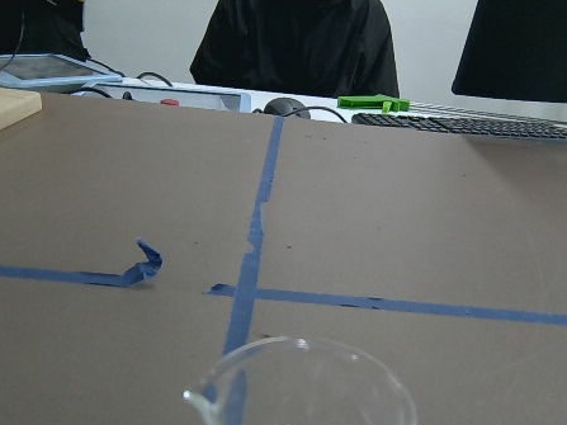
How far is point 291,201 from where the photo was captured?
42.7 centimetres

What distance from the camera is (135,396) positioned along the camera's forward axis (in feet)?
0.717

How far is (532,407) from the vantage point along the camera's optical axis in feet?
0.762

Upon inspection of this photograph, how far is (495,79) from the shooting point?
2.352 feet

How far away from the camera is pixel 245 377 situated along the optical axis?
0.234 m

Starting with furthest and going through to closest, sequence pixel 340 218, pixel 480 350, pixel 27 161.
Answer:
pixel 27 161 > pixel 340 218 > pixel 480 350

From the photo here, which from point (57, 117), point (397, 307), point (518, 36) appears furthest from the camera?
point (518, 36)

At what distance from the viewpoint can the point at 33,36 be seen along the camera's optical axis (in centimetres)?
148.0

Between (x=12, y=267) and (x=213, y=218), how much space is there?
0.125 meters

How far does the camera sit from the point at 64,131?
532 millimetres

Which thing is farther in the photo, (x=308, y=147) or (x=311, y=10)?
(x=311, y=10)

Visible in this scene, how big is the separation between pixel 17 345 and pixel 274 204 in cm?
21.1

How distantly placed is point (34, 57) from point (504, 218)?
1144 mm

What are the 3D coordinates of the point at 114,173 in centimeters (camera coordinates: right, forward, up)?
(-12.6, 44.6, 2.9)

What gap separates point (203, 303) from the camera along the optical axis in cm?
28.4

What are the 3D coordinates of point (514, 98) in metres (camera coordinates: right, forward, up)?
(0.291, 0.738, 0.144)

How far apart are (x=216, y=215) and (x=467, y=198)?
8.18 inches

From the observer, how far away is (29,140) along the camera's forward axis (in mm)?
499

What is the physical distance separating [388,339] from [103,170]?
27.1 centimetres

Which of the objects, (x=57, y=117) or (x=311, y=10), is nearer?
(x=57, y=117)

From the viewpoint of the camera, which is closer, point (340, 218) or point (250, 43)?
point (340, 218)

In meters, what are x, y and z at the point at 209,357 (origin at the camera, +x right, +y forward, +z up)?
(-0.031, 0.245, -0.061)

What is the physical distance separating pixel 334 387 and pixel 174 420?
0.065 metres
